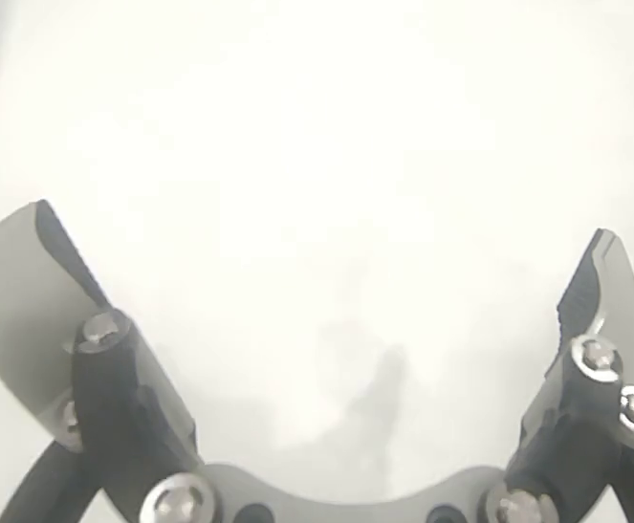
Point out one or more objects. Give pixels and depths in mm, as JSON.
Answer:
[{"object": "white counter", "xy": [431, 69], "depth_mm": 356}]

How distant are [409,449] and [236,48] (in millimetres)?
315

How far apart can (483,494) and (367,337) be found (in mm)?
211

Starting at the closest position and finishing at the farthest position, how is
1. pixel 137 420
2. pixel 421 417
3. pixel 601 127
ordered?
pixel 137 420, pixel 421 417, pixel 601 127

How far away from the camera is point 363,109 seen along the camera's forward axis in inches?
13.36

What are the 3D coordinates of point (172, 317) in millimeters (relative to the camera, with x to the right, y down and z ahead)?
(-84, 32, 279)

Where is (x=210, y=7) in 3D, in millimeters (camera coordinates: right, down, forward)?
(-92, -218, 378)

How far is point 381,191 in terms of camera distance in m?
0.313

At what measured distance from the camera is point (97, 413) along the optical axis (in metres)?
0.078

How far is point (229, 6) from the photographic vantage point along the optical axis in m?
0.380

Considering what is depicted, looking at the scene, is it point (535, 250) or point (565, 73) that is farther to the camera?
point (565, 73)

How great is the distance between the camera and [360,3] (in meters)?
0.385

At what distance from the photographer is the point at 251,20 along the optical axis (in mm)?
373

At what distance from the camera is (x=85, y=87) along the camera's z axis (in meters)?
0.343

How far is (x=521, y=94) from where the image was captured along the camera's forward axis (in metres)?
0.348

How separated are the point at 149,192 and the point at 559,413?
11.30 inches

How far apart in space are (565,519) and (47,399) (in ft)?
0.281

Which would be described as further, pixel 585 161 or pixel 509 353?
pixel 585 161
